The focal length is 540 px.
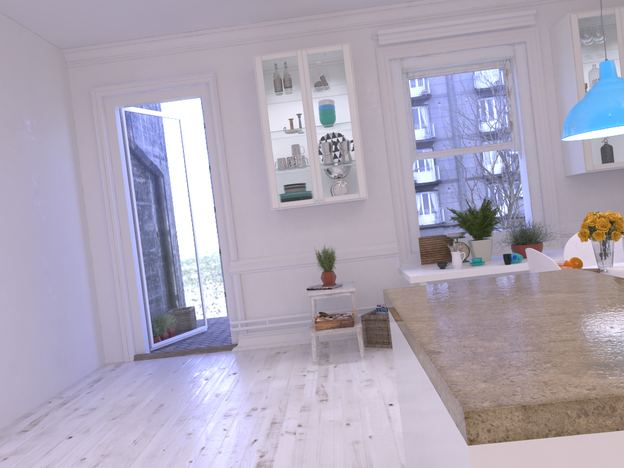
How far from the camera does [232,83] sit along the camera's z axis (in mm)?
4954

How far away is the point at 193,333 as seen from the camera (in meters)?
5.90

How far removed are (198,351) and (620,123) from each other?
3.84 metres

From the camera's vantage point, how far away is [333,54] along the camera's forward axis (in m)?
4.52

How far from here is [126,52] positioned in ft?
16.3

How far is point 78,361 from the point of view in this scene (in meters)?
4.60

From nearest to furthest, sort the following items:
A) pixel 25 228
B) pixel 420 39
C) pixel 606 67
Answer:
1. pixel 606 67
2. pixel 25 228
3. pixel 420 39

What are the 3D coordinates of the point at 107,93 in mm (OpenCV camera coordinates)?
(-1887, -1296, 4988)

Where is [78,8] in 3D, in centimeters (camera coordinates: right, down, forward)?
(-179, -173, 414)

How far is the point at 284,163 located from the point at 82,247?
2.01 meters

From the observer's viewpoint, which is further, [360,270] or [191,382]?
[360,270]

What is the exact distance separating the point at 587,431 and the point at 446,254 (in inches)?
158

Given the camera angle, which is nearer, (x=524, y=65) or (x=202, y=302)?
(x=524, y=65)

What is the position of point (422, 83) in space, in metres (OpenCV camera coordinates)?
(1.03, -1.40, 5.03)

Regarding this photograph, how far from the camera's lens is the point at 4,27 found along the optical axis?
407cm

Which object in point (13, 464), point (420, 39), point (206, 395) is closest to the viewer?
point (13, 464)

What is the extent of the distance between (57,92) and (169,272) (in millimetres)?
2017

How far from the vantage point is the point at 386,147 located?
193 inches

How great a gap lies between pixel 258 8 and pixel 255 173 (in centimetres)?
141

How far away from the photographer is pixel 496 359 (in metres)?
0.89

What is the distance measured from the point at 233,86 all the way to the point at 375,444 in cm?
349

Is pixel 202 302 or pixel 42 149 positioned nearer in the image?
pixel 42 149

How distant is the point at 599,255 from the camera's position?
3006 millimetres
